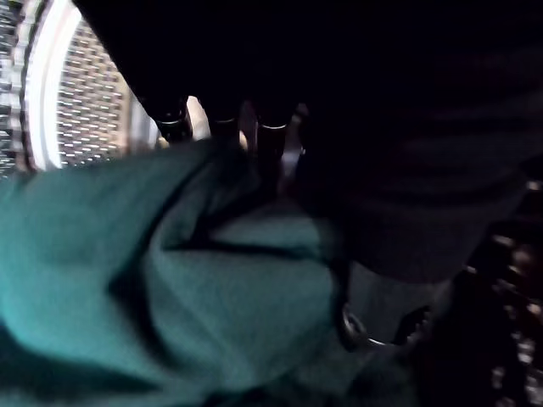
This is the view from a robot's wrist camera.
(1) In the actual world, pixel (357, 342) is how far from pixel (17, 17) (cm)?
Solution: 50.2 cm.
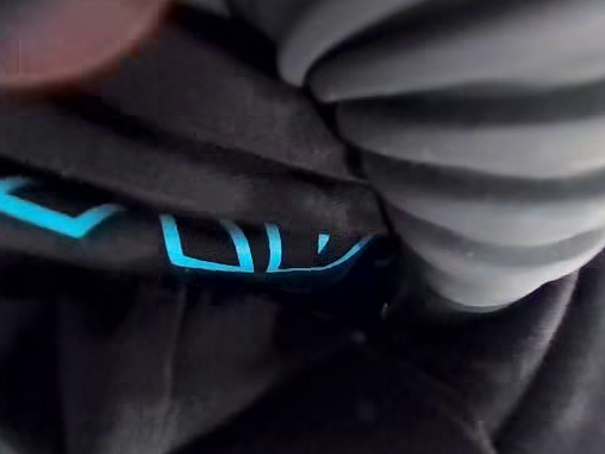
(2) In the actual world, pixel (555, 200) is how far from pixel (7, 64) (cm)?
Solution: 9.9 cm.
